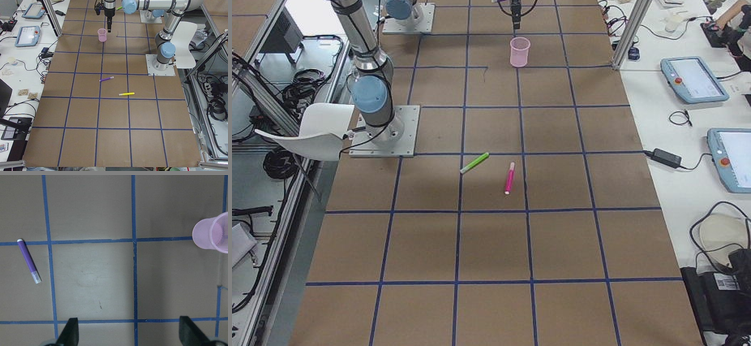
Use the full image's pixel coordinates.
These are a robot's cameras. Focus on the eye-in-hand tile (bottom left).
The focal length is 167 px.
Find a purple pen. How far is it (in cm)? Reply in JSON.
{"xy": [28, 260], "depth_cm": 47.8}
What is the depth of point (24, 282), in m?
0.496
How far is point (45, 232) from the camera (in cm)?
46.5
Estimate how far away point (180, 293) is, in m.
0.486
